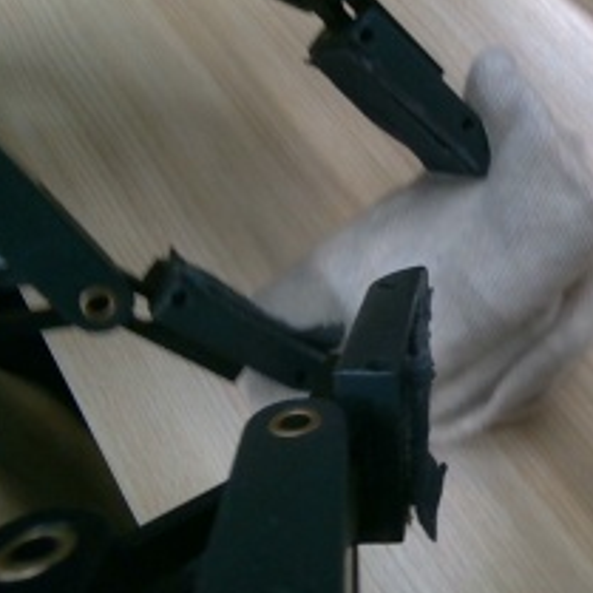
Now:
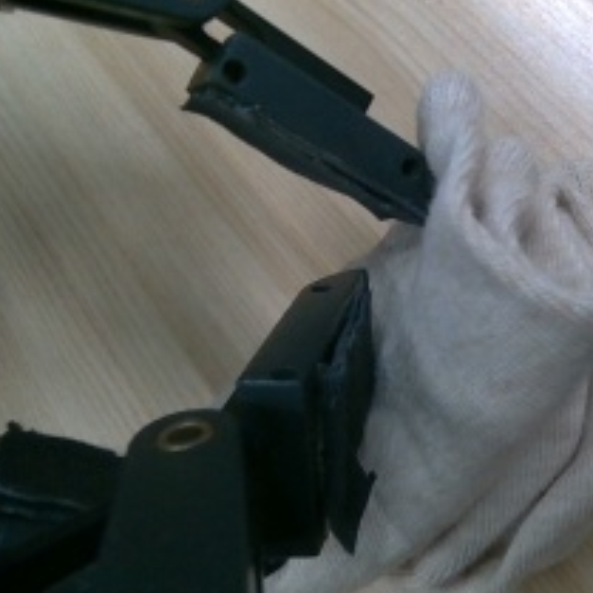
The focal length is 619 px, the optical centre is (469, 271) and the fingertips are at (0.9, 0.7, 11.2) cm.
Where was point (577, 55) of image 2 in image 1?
[568, 56]
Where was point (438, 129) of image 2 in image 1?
[493, 97]
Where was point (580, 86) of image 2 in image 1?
[568, 79]
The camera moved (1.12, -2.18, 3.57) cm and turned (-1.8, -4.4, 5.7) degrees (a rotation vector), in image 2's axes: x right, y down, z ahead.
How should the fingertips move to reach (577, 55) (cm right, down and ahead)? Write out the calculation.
In image 1: (568, 56)
Lens distortion: small
Corrected for the turn = (568, 56) rotated by (1.8, 4.4, -5.7) degrees = (595, 19)
Disparity in y = 19 - 55 = -36 px
Pixels from centre = 19 - 271 = -252 px
Depth = (focal length * move down - pixels from centre * move ahead) / disparity = (619 * (-2.18) - (-252) * 3.57) / (-36) = (-1349.42 - (-899.64)) / (-36) = -449.78 / (-36) = 12.5 cm
Right of the camera = (x - centre x) * depth / focal length = (577 - 469) * 12.5 / 619 = 2.2 cm
Down from the camera = (y - centre y) * depth / focal length = (55 - 271) * 12.5 / 619 = -4.4 cm
From the fingertips = (right, down, depth) - fingertips = (2.2, -4.4, 12.5) - (0.9, 0.7, 11.2) = (1.3, -5.1, 1.3) cm
If I closed now, would that point be between the fingertips? no
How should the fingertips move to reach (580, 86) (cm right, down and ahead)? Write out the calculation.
In image 1: (568, 79)
Lens distortion: small
Corrected for the turn = (568, 79) rotated by (1.8, 4.4, -5.7) degrees = (598, 43)
Disparity in y = 43 - 86 = -43 px
Pixels from centre = 43 - 271 = -228 px
Depth = (focal length * move down - pixels from centre * move ahead) / disparity = (619 * (-2.18) - (-228) * 3.57) / (-43) = (-1349.42 - (-813.96)) / (-43) = -535.46 / (-43) = 12.5 cm
Right of the camera = (x - centre x) * depth / focal length = (580 - 469) * 12.5 / 619 = 2.2 cm
Down from the camera = (y - centre y) * depth / focal length = (86 - 271) * 12.5 / 619 = -3.7 cm
From the fingertips = (right, down, depth) - fingertips = (2.2, -3.7, 12.5) - (0.9, 0.7, 11.2) = (1.3, -4.4, 1.3) cm
If I closed now, would that point be between the fingertips? no
